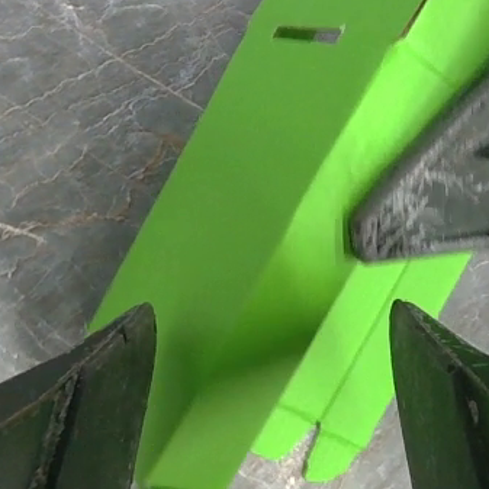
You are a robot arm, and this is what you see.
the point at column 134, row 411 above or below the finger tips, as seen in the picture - below
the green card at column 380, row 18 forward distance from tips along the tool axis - 51 mm
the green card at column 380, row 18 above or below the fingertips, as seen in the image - above
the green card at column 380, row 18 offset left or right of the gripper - 28 mm to the right
